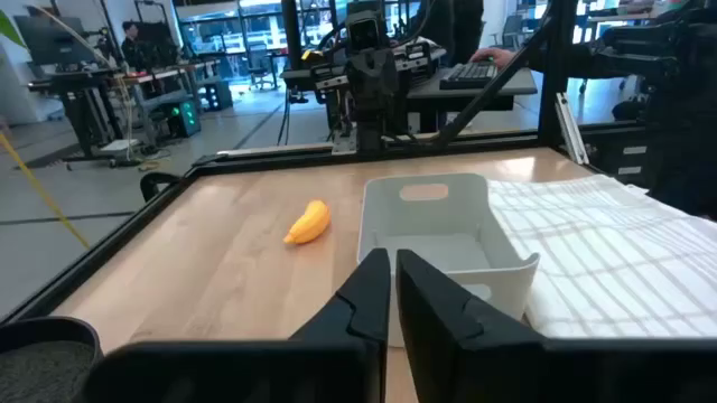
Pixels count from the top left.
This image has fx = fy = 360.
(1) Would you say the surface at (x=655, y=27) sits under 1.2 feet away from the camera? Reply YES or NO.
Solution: NO
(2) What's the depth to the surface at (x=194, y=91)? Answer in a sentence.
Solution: Along the camera's viewing axis, the surface at (x=194, y=91) is 15.0 feet out.
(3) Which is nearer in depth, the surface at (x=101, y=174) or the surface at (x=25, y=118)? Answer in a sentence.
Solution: Depth-wise, of the surface at (x=101, y=174) and the surface at (x=25, y=118), the nearer is the surface at (x=101, y=174).
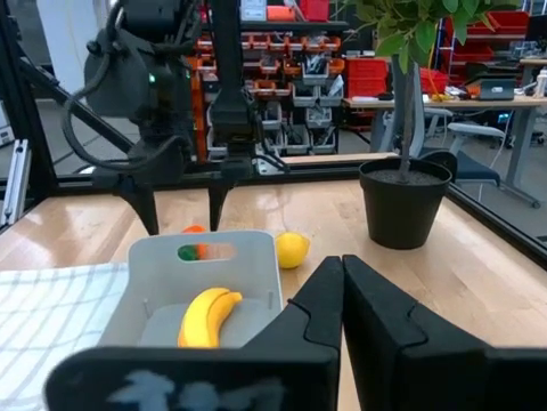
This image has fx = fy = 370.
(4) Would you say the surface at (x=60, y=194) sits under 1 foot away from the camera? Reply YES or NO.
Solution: NO
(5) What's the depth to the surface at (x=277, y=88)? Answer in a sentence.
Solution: Along the camera's viewing axis, the surface at (x=277, y=88) is 7.9 feet out.
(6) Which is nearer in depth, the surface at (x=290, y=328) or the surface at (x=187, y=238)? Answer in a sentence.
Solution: Depth-wise, of the surface at (x=290, y=328) and the surface at (x=187, y=238), the nearer is the surface at (x=290, y=328).
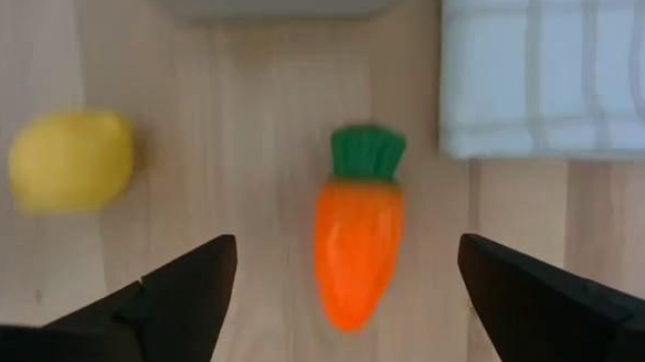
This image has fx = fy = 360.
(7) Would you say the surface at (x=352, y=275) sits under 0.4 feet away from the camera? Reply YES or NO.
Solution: NO
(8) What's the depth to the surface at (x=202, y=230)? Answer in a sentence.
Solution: Along the camera's viewing axis, the surface at (x=202, y=230) is 0.6 feet out.
